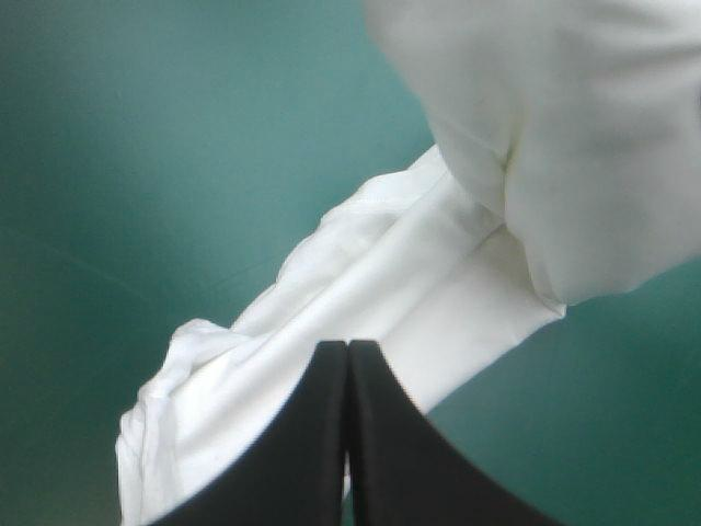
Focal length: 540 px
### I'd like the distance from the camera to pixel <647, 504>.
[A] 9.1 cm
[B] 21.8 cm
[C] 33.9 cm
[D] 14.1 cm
C

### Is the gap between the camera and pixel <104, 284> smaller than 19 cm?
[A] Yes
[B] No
B

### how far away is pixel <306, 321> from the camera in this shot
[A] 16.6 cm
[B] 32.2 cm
B

